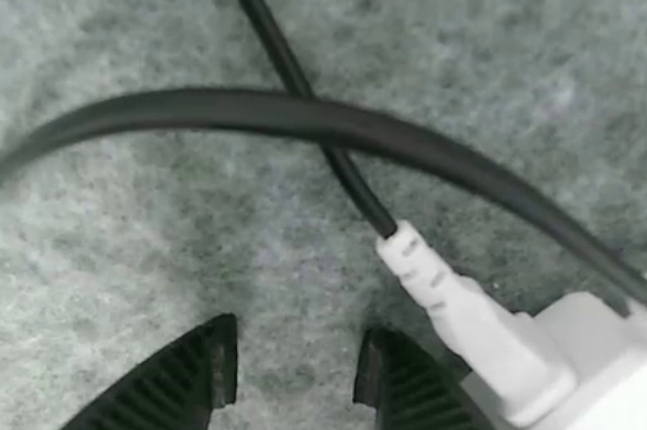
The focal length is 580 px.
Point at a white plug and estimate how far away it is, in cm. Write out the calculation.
Pixel: (509, 351)
Endpoints: (405, 221), (550, 408)
Apparent span = sqrt((550 - 405)**2 + (408 - 221)**2) = 237 px
Physical span ~ 4.0 cm
Distance from the camera = focal length * physical span / apparent span = 580 * 4.0 / 237 = 9.8 cm
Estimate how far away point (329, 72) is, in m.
0.10
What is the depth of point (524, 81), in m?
0.10
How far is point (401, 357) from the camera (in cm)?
10.9
